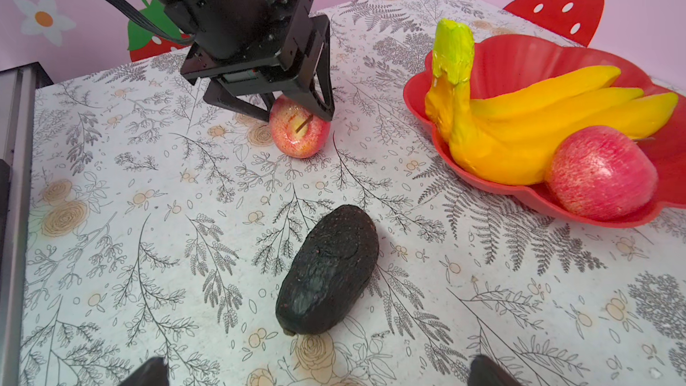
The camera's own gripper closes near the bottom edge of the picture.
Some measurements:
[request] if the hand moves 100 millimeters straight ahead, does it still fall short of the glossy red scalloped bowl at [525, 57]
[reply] yes
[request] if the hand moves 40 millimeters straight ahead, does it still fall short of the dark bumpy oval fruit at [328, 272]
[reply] yes
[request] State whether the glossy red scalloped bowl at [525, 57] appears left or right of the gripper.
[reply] right
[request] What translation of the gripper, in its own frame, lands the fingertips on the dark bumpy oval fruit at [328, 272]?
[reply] right by 9 millimeters, down by 36 millimeters, forward by 88 millimeters
